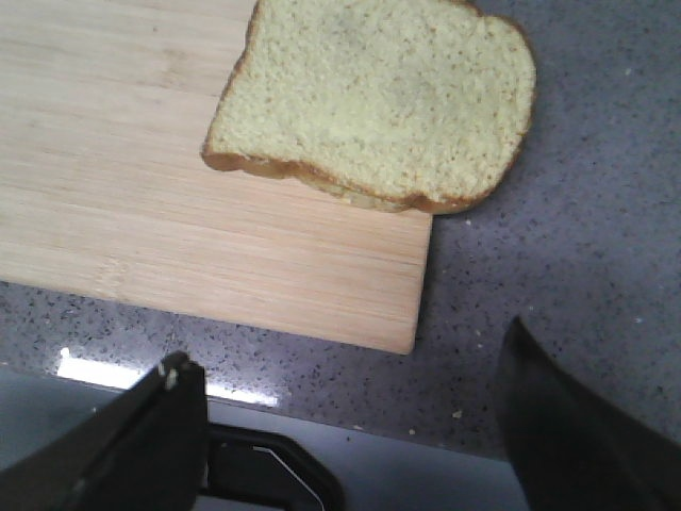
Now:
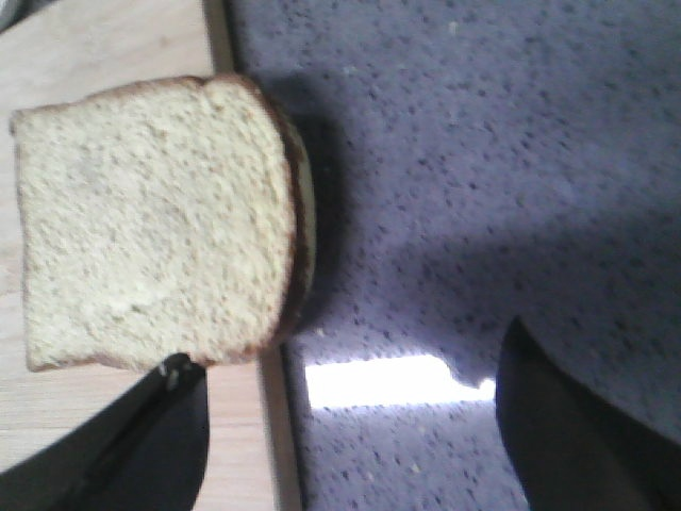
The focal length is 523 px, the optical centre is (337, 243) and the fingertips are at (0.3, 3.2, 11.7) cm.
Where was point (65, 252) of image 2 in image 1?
[294, 74]
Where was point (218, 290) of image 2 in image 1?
[449, 151]
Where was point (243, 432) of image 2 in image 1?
[400, 268]
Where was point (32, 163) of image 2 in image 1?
out of view
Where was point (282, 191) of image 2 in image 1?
[526, 105]
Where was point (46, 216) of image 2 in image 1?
[281, 40]
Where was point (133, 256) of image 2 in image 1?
[373, 101]
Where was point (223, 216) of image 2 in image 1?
[471, 103]
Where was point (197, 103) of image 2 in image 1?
[474, 24]
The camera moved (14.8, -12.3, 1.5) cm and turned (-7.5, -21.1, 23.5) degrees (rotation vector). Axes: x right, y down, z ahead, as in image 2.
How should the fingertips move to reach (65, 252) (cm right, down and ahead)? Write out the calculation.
Match in image 1: (294, 74)
Lens distortion: small
Corrected for the turn = (294, 74) rotated by (7.5, 21.1, -23.5) degrees = (404, -14)
Disparity in x = 404 − 65 = 339 px
Pixels from centre = 404 − 337 = 67 px
Depth = (focal length × move right − pixels from centre × move ahead) / disparity = (523 × 14.8 − 67 × 1.5) / 339 = (7740.4 − 100.5) / 339 = 7639.9 / 339 = 22.5 cm
Right of the camera = (x − centre x) × depth / focal length = (65 − 337) × 22.5 / 523 = -11.7 cm
Down from the camera = (y − centre y) × depth / focal length = (252 − 243) × 22.5 / 523 = 0.4 cm
From the fingertips = (right, down, depth) − fingertips = (-11.7, 0.4, 22.5) − (0.3, 3.2, 11.7) = (-12.0, -2.8, 10.8) cm
Between the fingers? no
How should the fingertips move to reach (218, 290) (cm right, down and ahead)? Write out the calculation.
Match in image 1: (449, 151)
Lens distortion: small
Corrected for the turn = (449, 151) rotated by (7.5, 21.1, -23.5) degrees = (608, -29)
Disparity in x = 608 − 218 = 390 px
Pixels from centre = 608 − 337 = 271 px
Depth = (focal length × move right − pixels from centre × move ahead) / disparity = (523 × 14.8 − 271 × 1.5) / 390 = (7740.4 − 406.5) / 390 = 7333.9 / 390 = 18.8 cm
Right of the camera = (x − centre x) × depth / focal length = (218 − 337) × 18.8 / 523 = -4.3 cm
Down from the camera = (y − centre y) × depth / focal length = (290 − 243) × 18.8 / 523 = 1.7 cm
From the fingertips = (right, down, depth) − fingertips = (-4.3, 1.7, 18.8) − (0.3, 3.2, 11.7) = (-4.6, -1.5, 7.1) cm
Between the fingers? no
